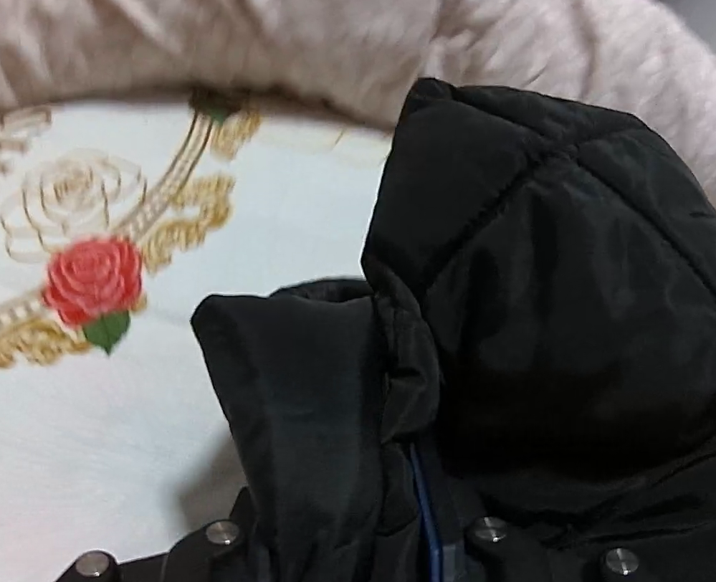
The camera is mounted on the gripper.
[request] What's the camera's distance to the black quilted puffer jacket at pixel (575, 306)?
[reply] 97 mm
[request] Roughly how far is the black quilted puffer jacket at pixel (575, 306) from the spot at (555, 23) in the actual scene?
[reply] 425 mm
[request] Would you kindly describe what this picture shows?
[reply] A gripper is at a black quilted padded garment lying on a white surface decorated with a red rose and gold patterns, with pale plush fabric behind it.
[request] closer one? the spot at (512, 320) / the spot at (553, 579)
[reply] The spot at (553, 579)
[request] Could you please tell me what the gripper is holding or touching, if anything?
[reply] Black padded fabric
[request] Distance of the spot at (193, 444) from camera < 300 mm? Write 1 for yes and 0 for no.
[reply] 1
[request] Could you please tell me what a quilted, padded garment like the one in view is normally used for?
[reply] Keeping warm in cold weather
